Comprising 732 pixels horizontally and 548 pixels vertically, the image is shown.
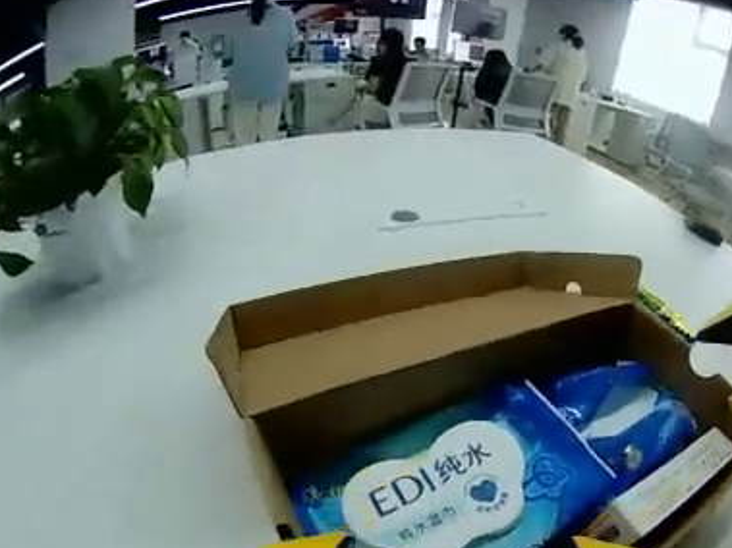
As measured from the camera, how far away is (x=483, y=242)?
53.0cm

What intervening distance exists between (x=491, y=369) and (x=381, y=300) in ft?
0.48

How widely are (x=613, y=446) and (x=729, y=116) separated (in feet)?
15.55

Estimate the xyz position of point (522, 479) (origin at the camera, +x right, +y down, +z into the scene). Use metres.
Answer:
(0.084, 0.113, 0.192)

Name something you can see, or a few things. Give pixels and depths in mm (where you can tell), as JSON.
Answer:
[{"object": "white round worktop", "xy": [56, 429]}, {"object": "soft blue wipes pack", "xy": [443, 500], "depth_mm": 189}]

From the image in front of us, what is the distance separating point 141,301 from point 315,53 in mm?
5663

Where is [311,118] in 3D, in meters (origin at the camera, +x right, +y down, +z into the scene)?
(-0.455, -1.186, 2.942)

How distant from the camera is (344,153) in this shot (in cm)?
89.1

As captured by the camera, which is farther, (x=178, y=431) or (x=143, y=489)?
(x=178, y=431)

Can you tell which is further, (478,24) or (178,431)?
(478,24)

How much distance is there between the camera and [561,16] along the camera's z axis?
4559 mm

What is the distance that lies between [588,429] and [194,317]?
1.246ft

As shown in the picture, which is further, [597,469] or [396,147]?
[396,147]

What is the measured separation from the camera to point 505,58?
110.73 inches

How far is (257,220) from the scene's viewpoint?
59.5 centimetres

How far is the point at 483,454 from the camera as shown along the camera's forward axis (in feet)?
0.69

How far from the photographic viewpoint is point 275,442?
0.650 ft

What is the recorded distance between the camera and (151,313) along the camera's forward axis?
41.6cm
